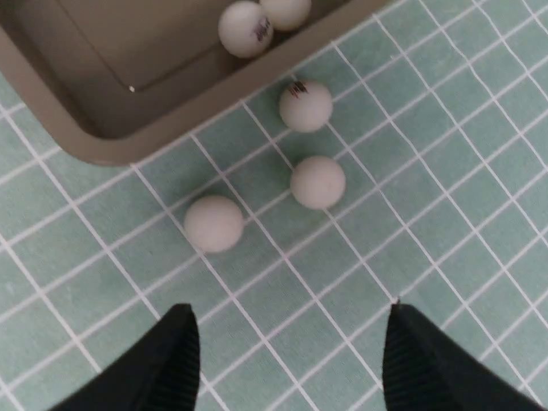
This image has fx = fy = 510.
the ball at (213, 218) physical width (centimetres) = 4
